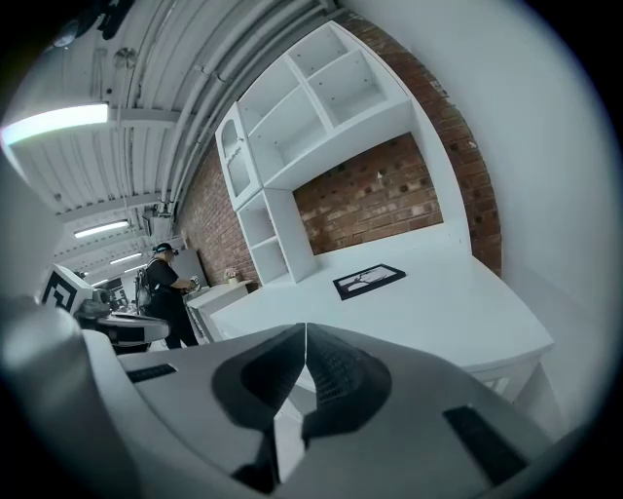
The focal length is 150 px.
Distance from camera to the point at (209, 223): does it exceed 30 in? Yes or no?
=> Yes.
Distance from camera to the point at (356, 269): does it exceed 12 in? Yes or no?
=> Yes.
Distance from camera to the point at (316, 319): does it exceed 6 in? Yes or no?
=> Yes.
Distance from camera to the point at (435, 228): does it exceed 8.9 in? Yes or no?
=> Yes.
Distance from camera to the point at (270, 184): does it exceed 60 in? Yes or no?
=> No.
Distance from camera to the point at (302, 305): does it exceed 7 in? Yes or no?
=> Yes.
